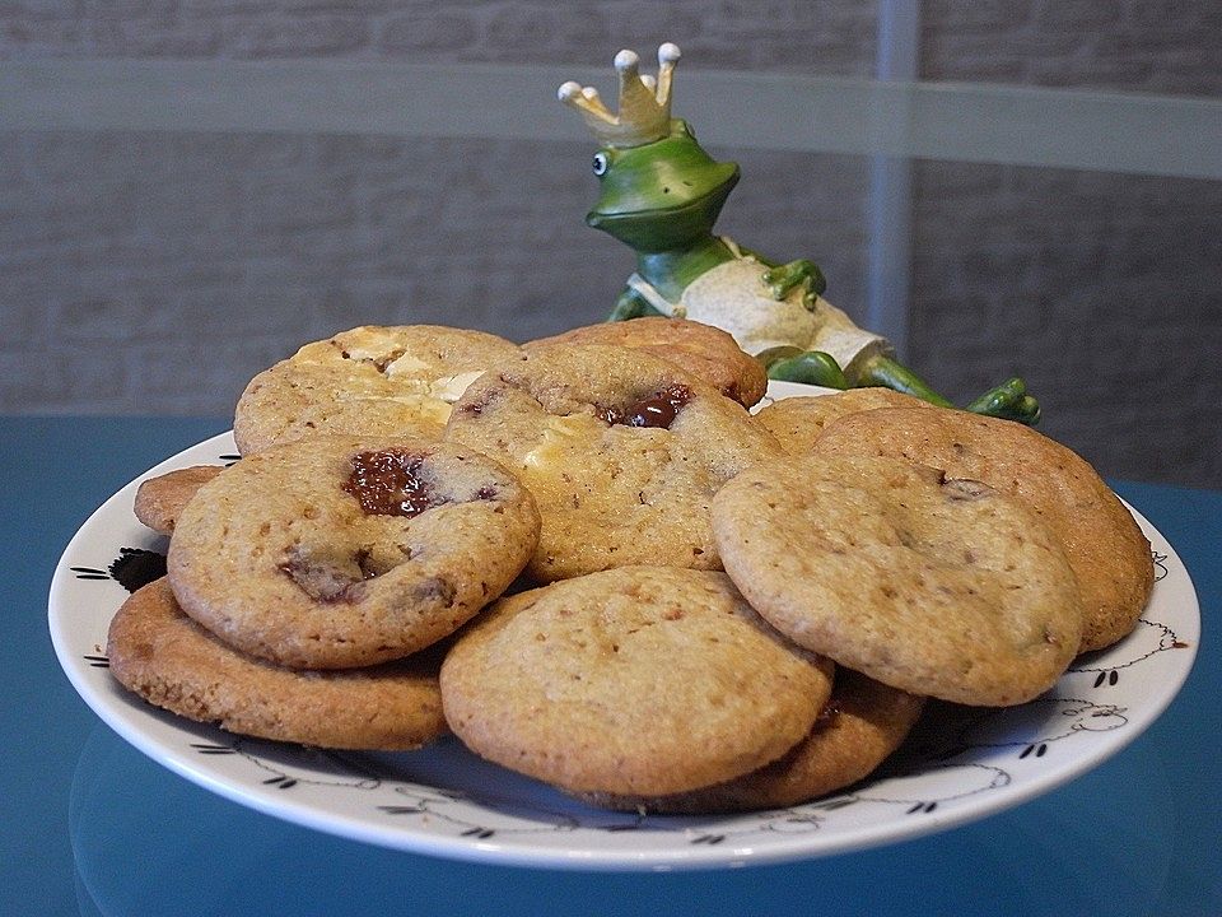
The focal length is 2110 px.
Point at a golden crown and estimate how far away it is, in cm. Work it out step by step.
Location: (633, 101)
Endpoints: (586, 124), (679, 56)
Apparent size = √((679 − 586)² + (124 − 56)²) = 115 px
Actual size ≈ 3.6 cm
Distance = focal length × actual size ÷ apparent size = 2110 × 3.6 ÷ 115 = 66.1 cm
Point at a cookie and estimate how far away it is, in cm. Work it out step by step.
Location: (632, 682)
Endpoints: (444, 682), (830, 685)
Apparent size = √((830 − 444)² + (685 − 682)²) = 386 px
Actual size ≈ 7.4 cm
Distance = focal length × actual size ÷ apparent size = 2110 × 7.4 ÷ 386 = 40.5 cm
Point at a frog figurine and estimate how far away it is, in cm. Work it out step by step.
Location: (712, 264)
Endpoints: (559, 96), (1036, 420)
Apparent size = √((1036 − 559)² + (420 − 96)²) = 577 px
Actual size ≈ 18.2 cm
Distance = focal length × actual size ÷ apparent size = 2110 × 18.2 ÷ 577 = 66.6 cm
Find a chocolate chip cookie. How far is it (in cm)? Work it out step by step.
Location: (350, 547)
Endpoints: (169, 575), (536, 521)
Apparent size = √((536 − 169)² + (575 − 521)²) = 371 px
Actual size ≈ 7.7 cm
Distance = focal length × actual size ÷ apparent size = 2110 × 7.7 ÷ 371 = 43.8 cm
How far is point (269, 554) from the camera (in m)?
0.435
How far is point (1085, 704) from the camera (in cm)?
42.2
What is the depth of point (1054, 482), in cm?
48.3
